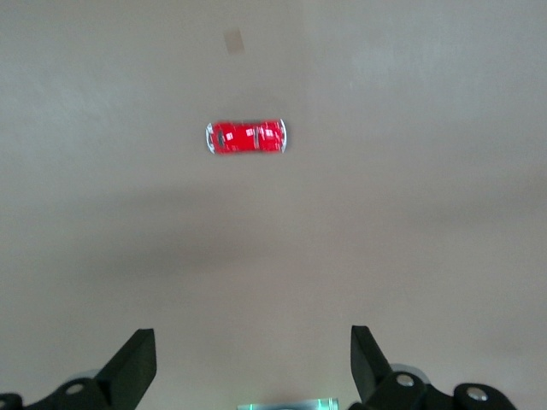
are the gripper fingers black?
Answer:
yes, both gripper fingers are black.
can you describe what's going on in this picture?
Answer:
a small red toy car sits on its own on a plain greyish-beige surface, seen from above. two black gripper fingers reach in from the bottom corners, and part of a shiny teal-edged object shows at the bottom edge between them.
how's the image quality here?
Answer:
it's a bit soft and grainy, with dull, fairly even lighting.
Estimate the physical length of the red beetle toy seen at [246, 137] from the picture. [centimetres] Leave out the unit.
Answer:
12
What gripper opening do I need for the red beetle toy seen at [246, 137], in centimetres? Leave out the unit.
Answer:
4
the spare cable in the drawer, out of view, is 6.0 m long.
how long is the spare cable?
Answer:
6.0 m
